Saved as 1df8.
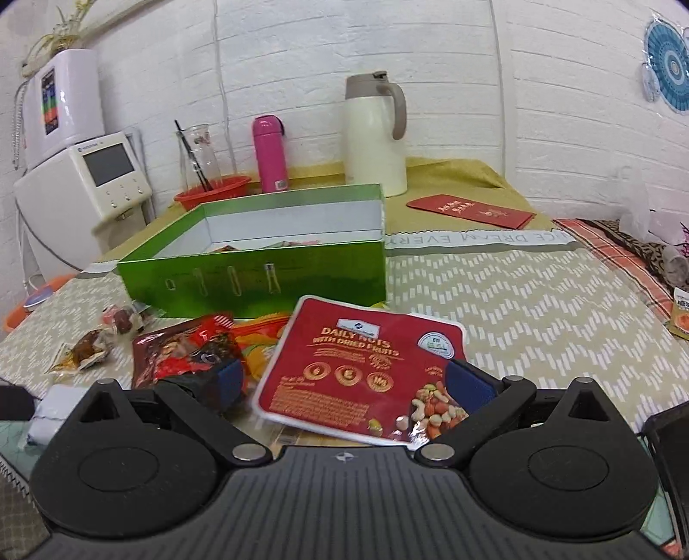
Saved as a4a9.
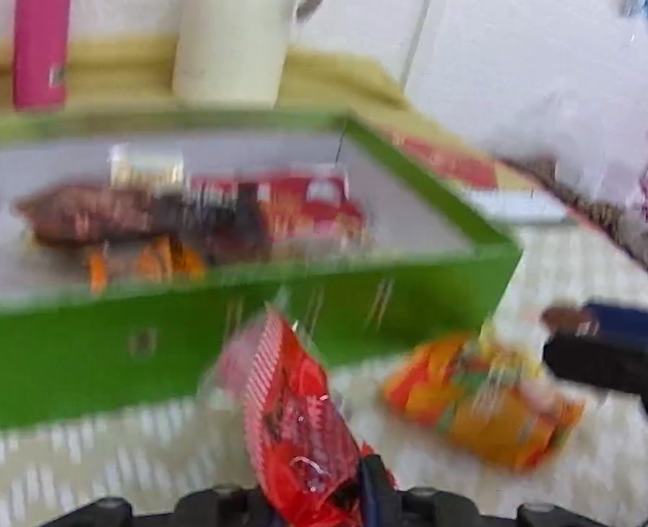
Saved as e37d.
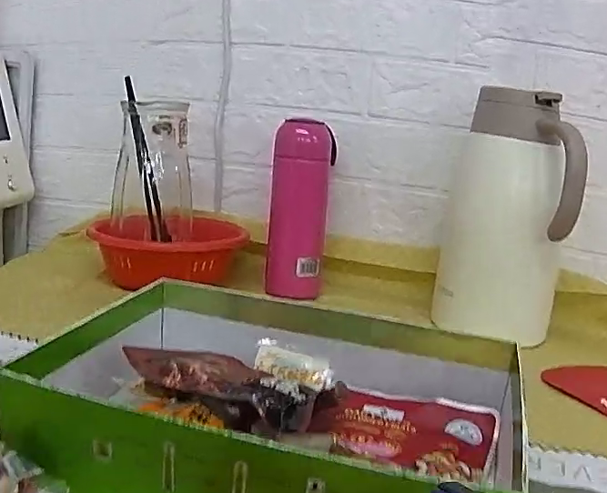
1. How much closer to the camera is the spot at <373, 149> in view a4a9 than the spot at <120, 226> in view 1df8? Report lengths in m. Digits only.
0.291
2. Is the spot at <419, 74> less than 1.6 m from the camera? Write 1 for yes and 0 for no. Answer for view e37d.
1
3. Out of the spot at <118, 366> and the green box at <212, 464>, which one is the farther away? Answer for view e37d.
spot at <118, 366>
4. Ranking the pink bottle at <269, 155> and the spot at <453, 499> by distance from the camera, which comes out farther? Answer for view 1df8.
pink bottle at <269, 155>
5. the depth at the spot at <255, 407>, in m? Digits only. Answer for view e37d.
0.386
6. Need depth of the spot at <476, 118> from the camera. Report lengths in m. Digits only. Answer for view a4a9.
0.934
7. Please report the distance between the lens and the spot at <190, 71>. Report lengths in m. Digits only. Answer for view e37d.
0.833
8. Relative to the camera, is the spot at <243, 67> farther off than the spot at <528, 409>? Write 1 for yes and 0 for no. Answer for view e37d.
1
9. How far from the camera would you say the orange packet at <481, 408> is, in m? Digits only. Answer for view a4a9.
0.240
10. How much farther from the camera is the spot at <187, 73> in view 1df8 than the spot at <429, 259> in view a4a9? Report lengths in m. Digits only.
0.379
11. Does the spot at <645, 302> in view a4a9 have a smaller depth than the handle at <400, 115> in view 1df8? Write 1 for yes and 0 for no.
1
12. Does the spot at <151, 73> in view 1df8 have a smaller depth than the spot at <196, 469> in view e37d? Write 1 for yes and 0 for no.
0
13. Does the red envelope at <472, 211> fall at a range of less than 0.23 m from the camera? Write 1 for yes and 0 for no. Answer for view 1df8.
0
